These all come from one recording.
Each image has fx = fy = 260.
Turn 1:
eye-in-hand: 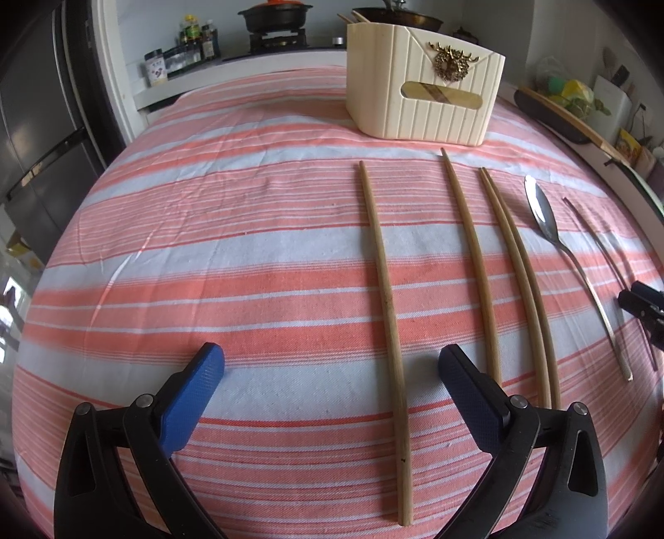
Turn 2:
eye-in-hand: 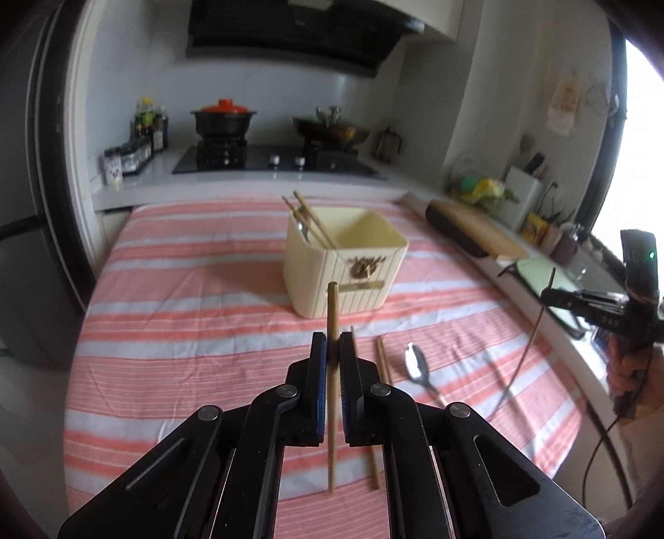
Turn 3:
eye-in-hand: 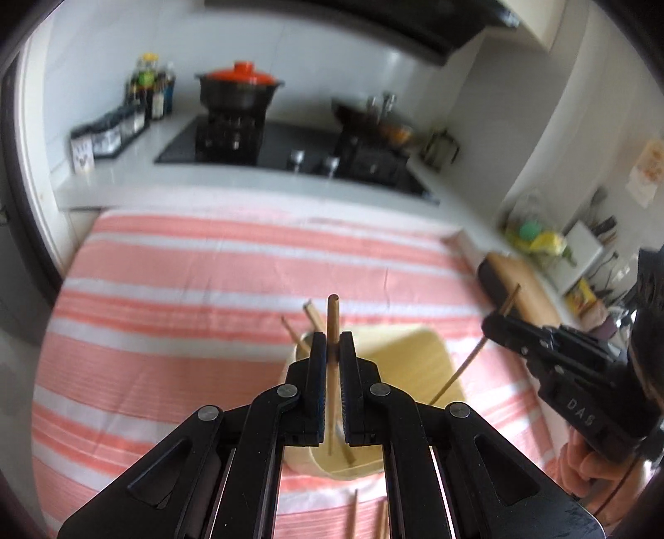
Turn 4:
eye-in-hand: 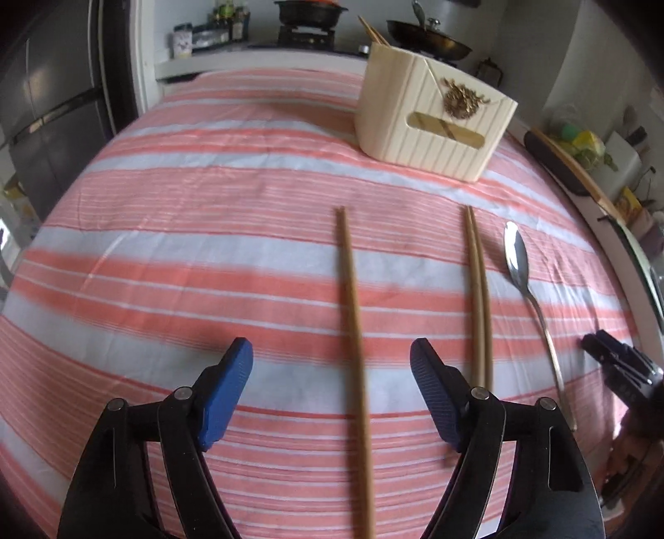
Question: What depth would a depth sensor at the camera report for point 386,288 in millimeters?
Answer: 160 millimeters.

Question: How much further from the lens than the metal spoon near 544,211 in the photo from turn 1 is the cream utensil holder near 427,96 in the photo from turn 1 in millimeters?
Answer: It's 32 millimeters deeper.

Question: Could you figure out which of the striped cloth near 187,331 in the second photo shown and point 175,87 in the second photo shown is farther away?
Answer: Point 175,87 in the second photo shown, I'd say.

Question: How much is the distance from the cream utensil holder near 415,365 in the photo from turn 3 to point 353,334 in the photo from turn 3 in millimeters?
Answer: Roughly 94 millimeters.

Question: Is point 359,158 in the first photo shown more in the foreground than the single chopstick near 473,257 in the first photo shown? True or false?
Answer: False

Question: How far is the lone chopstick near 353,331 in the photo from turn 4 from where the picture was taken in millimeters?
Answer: Approximately 139 millimeters.

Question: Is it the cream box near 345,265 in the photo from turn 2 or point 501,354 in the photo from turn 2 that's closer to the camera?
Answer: The cream box near 345,265 in the photo from turn 2 is closer.

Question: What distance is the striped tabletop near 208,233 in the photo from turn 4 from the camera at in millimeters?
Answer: The striped tabletop near 208,233 in the photo from turn 4 sits about 162 millimeters away.

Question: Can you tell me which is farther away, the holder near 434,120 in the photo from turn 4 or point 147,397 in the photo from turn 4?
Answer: The holder near 434,120 in the photo from turn 4, by depth.

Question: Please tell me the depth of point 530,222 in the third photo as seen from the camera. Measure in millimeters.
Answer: It's 633 millimeters away.

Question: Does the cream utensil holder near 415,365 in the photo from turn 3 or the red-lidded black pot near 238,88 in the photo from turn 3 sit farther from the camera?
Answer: It's the red-lidded black pot.

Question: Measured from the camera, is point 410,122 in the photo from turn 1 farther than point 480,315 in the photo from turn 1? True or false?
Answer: True

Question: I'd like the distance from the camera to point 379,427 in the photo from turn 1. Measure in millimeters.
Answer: About 90 millimeters from the camera.

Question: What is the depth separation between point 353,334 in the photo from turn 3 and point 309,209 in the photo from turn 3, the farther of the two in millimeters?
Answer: by 276 millimeters

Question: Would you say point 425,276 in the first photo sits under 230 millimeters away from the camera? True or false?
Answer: True

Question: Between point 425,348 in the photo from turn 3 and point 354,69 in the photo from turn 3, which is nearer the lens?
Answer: Should be point 425,348 in the photo from turn 3.

